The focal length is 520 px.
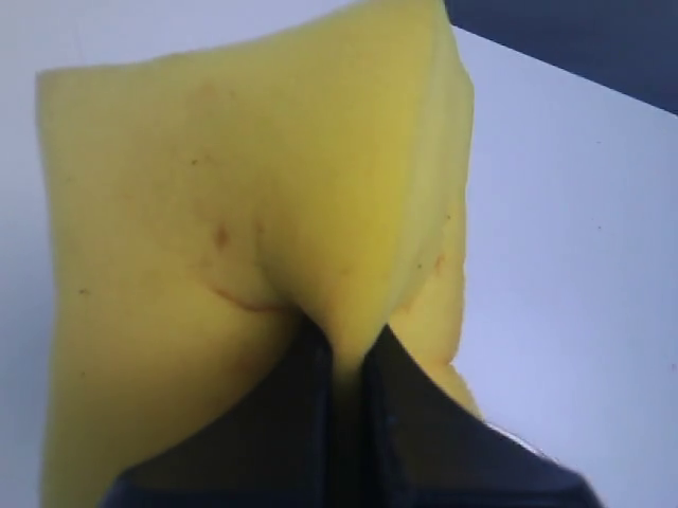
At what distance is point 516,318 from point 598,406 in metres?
0.076

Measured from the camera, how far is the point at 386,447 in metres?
0.065

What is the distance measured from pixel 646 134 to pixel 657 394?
20.4 centimetres

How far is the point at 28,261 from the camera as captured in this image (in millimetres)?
357

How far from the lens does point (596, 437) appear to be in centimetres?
34.3

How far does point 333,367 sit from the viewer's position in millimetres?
94

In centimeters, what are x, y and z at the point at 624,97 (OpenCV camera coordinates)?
(23.8, -11.3, 43.8)

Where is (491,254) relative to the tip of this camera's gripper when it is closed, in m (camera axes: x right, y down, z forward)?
(0.110, -0.018, 0.262)

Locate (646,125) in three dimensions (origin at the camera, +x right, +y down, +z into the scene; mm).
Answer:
(252, -88, 430)

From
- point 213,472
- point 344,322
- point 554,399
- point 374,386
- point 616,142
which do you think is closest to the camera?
point 213,472

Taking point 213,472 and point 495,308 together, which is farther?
point 495,308

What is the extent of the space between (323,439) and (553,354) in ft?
1.097

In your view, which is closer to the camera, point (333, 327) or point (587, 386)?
point (333, 327)

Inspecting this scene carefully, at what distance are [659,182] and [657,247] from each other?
0.055 m

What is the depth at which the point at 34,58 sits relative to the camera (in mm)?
413

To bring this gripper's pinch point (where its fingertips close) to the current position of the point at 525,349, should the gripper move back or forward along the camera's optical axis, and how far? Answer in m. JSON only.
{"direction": "forward", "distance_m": 0.240}

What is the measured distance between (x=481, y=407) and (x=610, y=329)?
110 mm

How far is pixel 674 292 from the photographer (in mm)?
382

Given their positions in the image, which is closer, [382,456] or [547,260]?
[382,456]

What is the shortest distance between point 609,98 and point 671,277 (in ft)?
0.505

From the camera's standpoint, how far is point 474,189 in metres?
0.400

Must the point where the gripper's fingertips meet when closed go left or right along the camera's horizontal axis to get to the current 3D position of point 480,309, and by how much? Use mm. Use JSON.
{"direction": "right", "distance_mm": 99}

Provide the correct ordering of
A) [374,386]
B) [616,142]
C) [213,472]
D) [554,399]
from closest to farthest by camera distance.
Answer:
[213,472]
[374,386]
[554,399]
[616,142]

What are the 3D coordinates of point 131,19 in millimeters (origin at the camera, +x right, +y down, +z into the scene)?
(-169, -176, 432)

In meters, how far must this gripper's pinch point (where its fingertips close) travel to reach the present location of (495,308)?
0.272

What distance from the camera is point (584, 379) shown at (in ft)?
1.167

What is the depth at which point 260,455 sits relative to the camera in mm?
61
